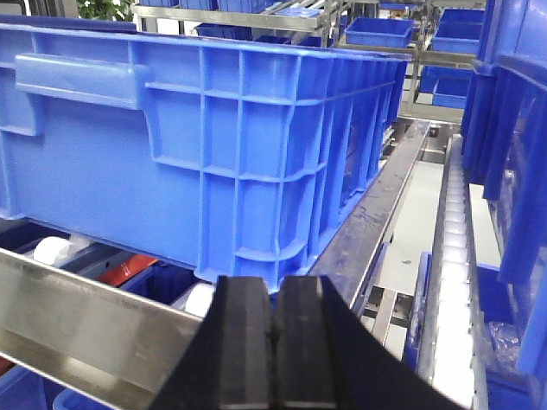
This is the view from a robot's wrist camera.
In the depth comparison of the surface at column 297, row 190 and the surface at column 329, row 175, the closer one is the surface at column 297, row 190.
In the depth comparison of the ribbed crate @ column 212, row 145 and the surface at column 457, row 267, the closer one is the ribbed crate @ column 212, row 145.
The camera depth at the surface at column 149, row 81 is 269 millimetres.
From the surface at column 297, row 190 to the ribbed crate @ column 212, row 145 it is 68 millimetres.
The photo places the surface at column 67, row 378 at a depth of 290 millimetres.
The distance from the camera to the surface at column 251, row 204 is 281 millimetres.
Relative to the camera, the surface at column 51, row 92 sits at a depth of 289 millimetres.
